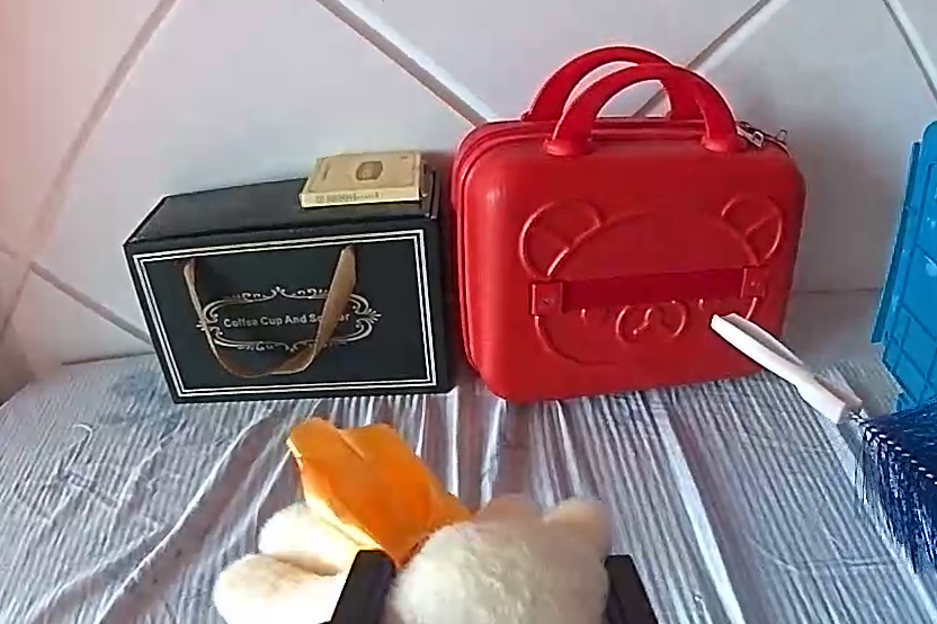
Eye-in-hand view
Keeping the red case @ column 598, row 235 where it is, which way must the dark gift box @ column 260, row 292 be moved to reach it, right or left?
Right
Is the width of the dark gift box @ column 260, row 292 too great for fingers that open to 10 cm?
Yep
